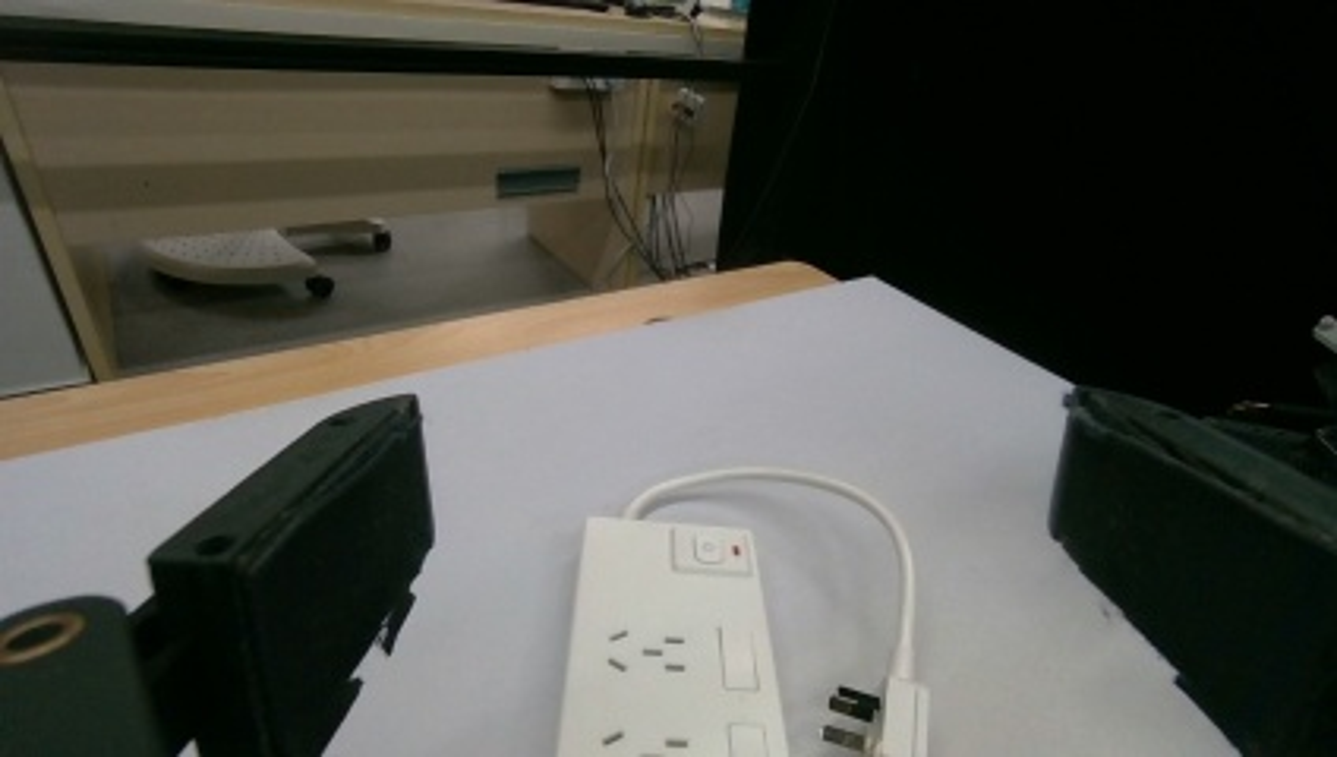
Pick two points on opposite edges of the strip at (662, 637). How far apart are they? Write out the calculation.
Real size ≈ 8.3 cm
Opposite edges: (572, 637), (767, 637)
Size in the image = 767 - 572 = 195 px
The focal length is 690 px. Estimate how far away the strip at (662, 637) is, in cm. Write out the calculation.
Depth = focal length × real size / size in the image = 690 × 8.3 / 195 = 29.4 cm
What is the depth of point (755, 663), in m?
0.28
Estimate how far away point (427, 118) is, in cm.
131.9
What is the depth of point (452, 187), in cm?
142.4
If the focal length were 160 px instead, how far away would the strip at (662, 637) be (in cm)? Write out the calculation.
Depth = focal length × real size / size in the image = 160 × 8.3 / 195 = 6.8 cm
